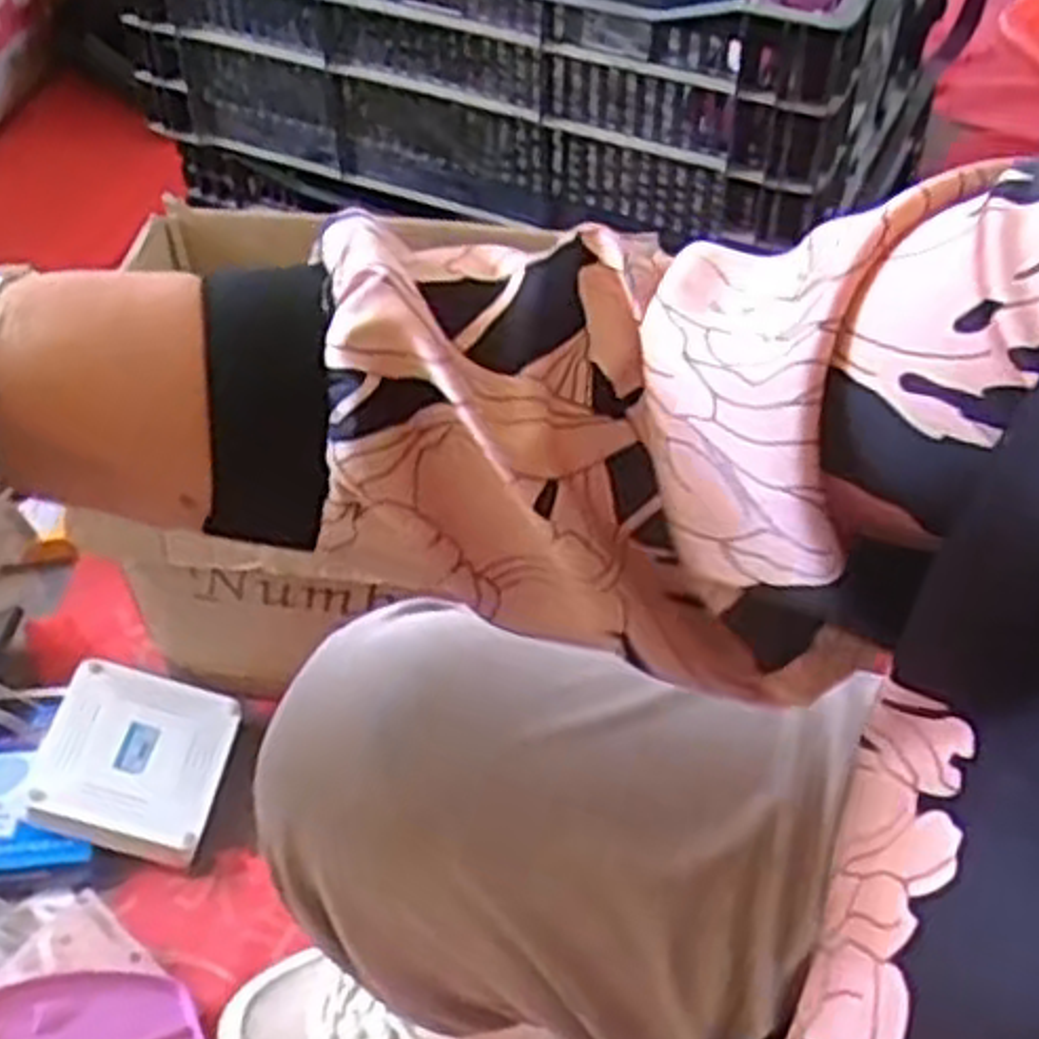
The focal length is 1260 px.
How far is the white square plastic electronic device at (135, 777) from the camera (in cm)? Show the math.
Edges: (41, 739), (218, 793)
Actual span ~ 13.4 cm
Apparent span = sqrt((218 - 41)**2 + (793 - 739)**2) = 185 px
Depth = focal length * actual span / apparent span = 1260 * 13.4 / 185 = 91.3 cm
